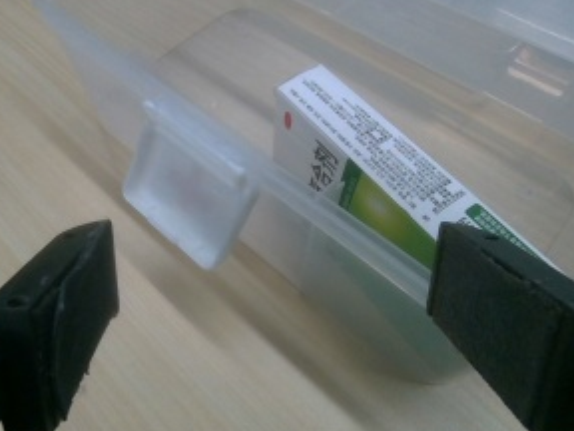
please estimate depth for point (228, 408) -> 8.9 in
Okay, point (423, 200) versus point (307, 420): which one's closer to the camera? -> Point (423, 200)
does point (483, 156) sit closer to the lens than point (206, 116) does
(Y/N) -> N
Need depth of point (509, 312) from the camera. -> 3.2 in
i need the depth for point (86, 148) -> 11.9 in
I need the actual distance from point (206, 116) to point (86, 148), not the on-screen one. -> 6.3 in
